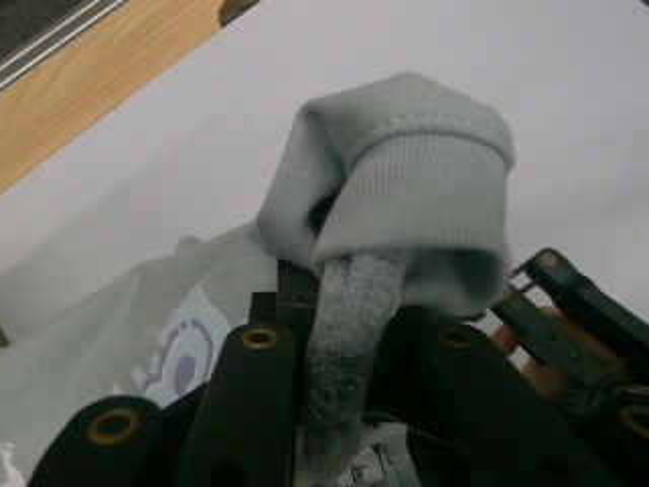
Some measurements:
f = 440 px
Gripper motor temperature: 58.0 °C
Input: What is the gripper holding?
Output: A pale grey-green piece of clothing
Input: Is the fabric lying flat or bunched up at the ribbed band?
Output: Bunched up
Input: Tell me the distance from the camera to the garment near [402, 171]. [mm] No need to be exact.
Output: 75 millimeters
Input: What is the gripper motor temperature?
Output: 58.0 °C
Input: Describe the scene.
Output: Black gripper fingers hold a pale grey-green garment with a ribbed band and a fuzzy inside, over a white surface. Part of the garment with a printed design lies to the left, and another black gripper-like device with a hand near it is at the right. A strip of light wood shows at the top left.
